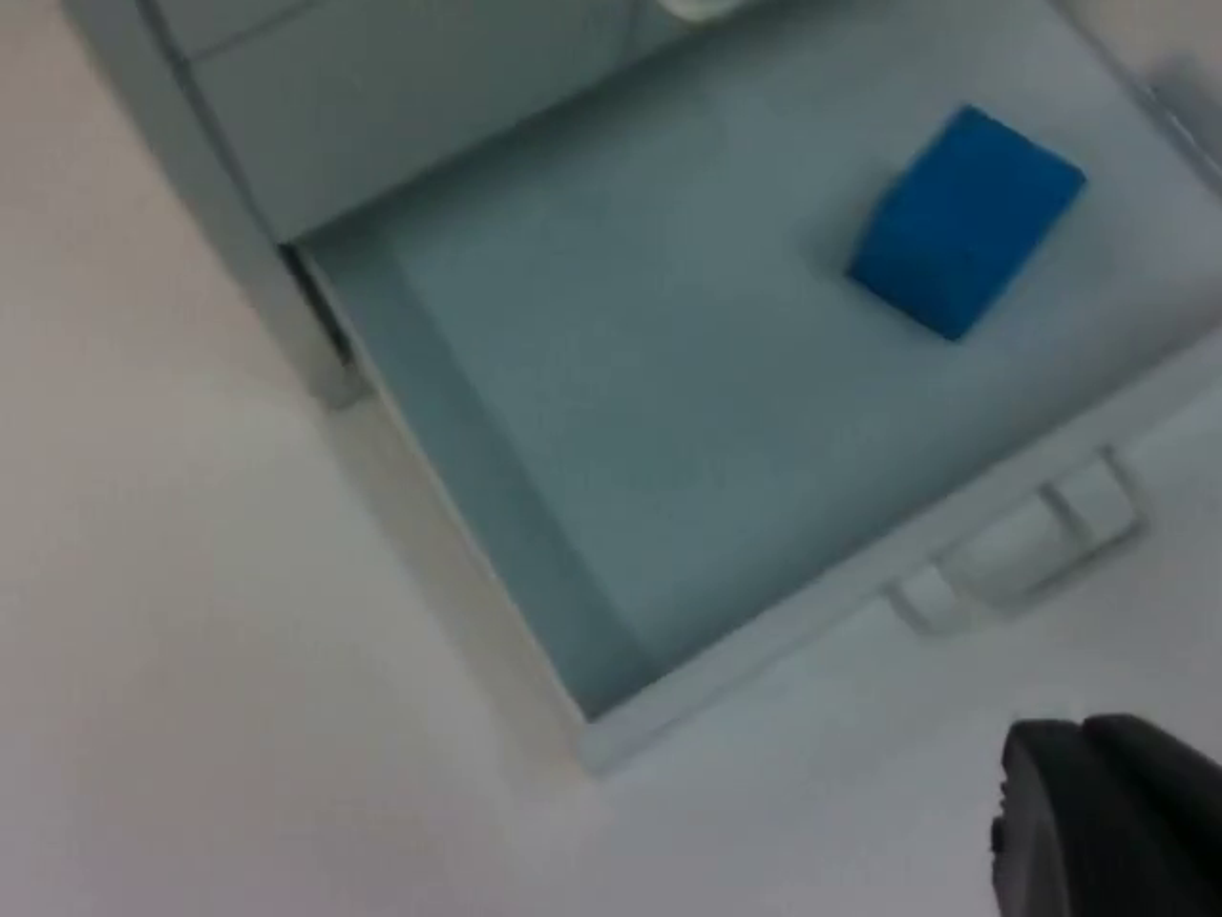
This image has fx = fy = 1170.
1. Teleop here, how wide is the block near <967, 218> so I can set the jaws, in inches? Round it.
My estimate is 2 inches.
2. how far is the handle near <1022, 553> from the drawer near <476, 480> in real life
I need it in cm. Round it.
About 19 centimetres.
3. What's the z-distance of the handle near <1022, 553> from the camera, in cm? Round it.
Somewhere near 39 centimetres.
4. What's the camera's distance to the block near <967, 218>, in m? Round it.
I'd estimate 0.39 metres.
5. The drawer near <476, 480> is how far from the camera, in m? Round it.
Close to 0.40 metres.
